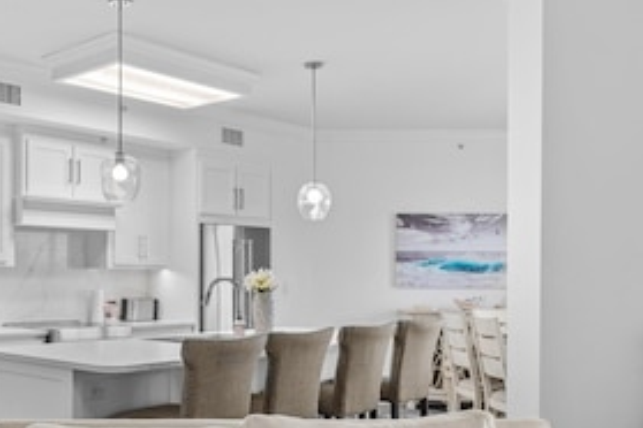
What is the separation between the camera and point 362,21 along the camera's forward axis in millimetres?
4778

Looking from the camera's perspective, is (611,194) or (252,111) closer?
(611,194)

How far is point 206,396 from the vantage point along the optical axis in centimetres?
348

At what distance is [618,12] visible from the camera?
385 cm

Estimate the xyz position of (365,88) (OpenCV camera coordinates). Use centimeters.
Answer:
(30, -93, 643)

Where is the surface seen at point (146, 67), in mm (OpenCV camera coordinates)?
(-1031, -858, 4827)

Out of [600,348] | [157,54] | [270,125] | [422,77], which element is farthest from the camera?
[270,125]

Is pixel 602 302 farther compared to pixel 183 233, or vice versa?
pixel 183 233

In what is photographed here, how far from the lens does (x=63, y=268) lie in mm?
6285

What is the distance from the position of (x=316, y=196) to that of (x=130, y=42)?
1.65 metres

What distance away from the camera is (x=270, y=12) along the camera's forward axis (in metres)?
4.52

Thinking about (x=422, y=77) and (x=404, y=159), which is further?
(x=404, y=159)

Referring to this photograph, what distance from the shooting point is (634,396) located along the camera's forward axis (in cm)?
374

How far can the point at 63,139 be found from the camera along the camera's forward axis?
19.5 ft

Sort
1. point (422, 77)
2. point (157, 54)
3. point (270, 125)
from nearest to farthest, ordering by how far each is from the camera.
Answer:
1. point (157, 54)
2. point (422, 77)
3. point (270, 125)

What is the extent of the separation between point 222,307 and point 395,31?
10.2ft

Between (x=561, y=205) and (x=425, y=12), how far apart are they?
1.45 m

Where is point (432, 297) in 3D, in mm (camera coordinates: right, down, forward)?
(1015, 812, 8121)

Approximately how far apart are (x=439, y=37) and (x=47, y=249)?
322cm

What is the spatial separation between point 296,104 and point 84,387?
3.85m

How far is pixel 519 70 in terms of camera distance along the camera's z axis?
3.98 m

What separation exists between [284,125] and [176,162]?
1.19 meters

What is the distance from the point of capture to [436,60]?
18.6 feet
